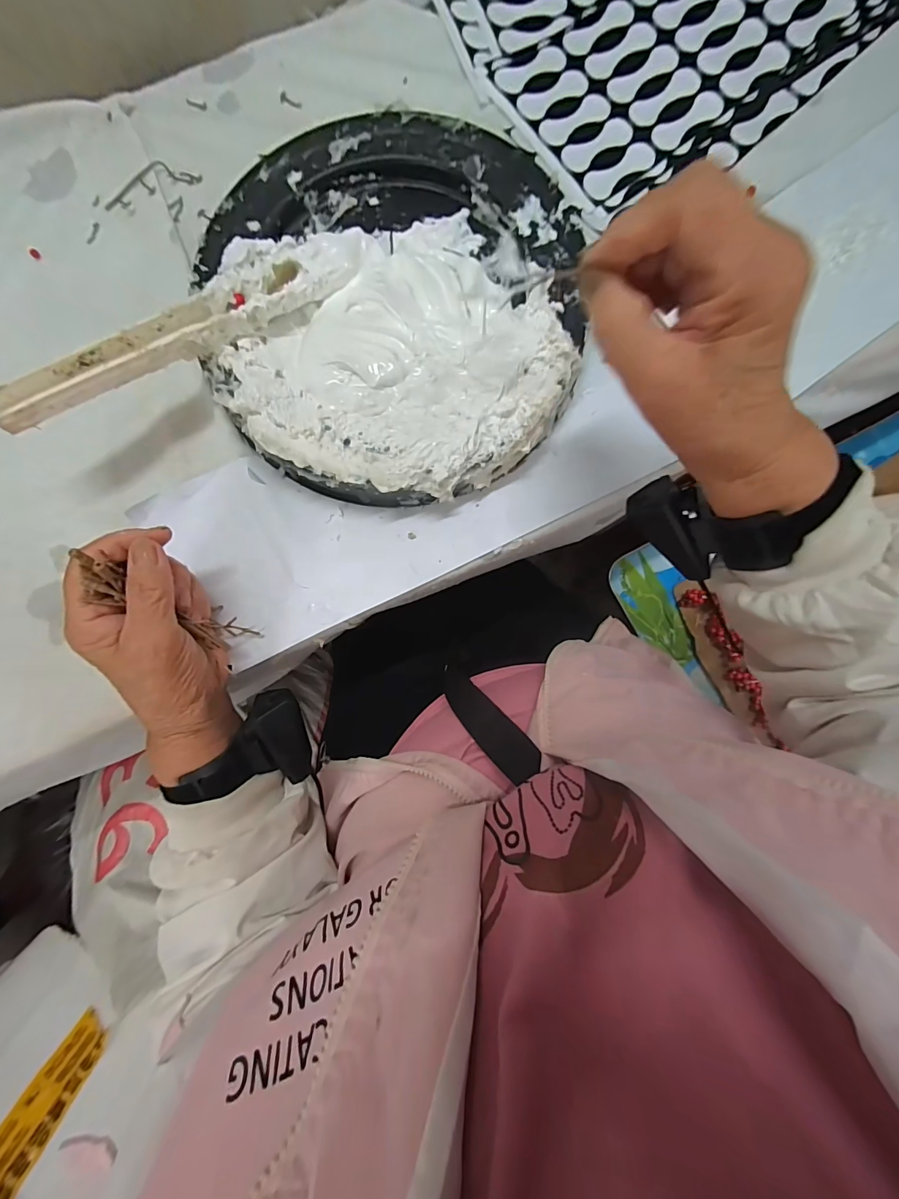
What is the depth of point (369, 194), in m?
0.280
